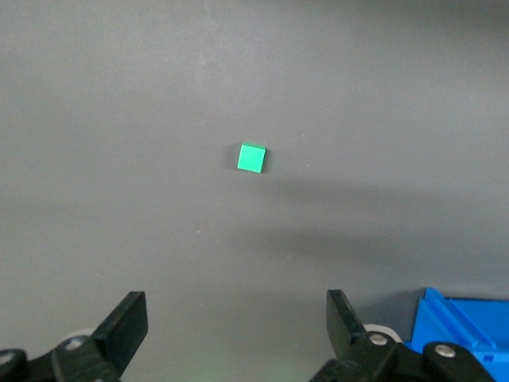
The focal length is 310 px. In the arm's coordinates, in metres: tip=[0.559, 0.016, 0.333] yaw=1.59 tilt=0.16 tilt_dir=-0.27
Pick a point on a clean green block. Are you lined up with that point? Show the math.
Clean green block: at (251, 155)
Where the gripper would land: (260, 181)
Gap right in the picture ≈ -0.011 m
Gap up in the picture ≈ 0.045 m
Picture right, in the arm's axes = (cos(yaw), sin(yaw)) = (cos(1.59), sin(1.59)) = (-0.019, 1.000)
Picture up, in the arm's axes = (-sin(yaw), cos(yaw)) = (-1.000, -0.019)
Move = gap right × picture right + gap up × picture up = -0.011 × (-0.019, 1.000) + 0.045 × (-1.000, -0.019) = (-0.045, -0.012) m
Target = tip + move = (0.559, 0.016) + (-0.045, -0.012) = (0.514, 0.004) m
Length of the move = √((-0.045)² + (-0.012)²) = 0.047 m
Lined up (within 0.02 m)? 0.047 ≥ 0.02, so no
